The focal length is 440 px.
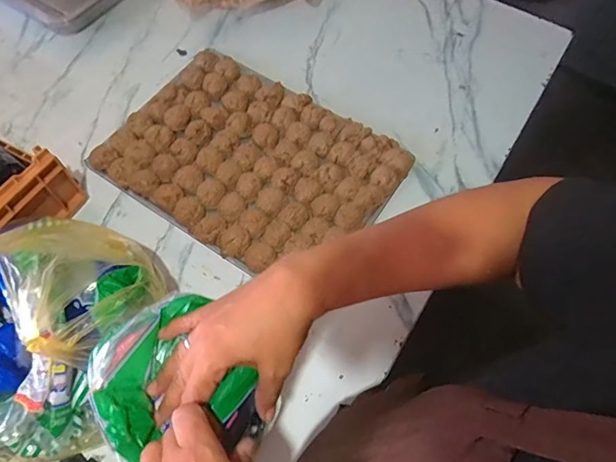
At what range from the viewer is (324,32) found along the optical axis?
876 mm

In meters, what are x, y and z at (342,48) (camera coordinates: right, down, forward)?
(0.066, -0.357, 0.868)

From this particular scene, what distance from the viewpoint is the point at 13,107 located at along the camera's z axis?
0.77m

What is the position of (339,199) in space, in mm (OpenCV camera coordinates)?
(48, -48, 678)

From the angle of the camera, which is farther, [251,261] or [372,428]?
[251,261]

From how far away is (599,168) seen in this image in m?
0.81

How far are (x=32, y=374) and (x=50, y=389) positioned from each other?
0.081ft

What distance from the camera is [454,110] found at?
0.79 m

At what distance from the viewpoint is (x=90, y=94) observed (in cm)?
79.0

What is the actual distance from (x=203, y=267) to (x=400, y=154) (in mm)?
357

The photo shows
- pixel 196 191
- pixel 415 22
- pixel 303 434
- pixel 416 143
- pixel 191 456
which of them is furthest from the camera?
pixel 415 22

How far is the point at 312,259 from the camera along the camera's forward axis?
12.82 inches

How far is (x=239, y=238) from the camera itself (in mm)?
643

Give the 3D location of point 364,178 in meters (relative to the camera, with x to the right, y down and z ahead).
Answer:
(0.087, -0.082, 0.685)

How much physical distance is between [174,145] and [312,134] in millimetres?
228

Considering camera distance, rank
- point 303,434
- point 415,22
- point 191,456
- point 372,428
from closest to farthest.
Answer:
point 191,456 < point 372,428 < point 303,434 < point 415,22

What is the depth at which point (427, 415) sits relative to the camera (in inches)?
10.31

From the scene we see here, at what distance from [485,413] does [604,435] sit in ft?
0.18

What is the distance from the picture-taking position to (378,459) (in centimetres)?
27.2

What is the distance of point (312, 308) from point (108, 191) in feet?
1.66

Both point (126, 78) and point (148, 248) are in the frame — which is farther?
point (126, 78)

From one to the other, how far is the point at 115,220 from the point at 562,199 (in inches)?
23.56
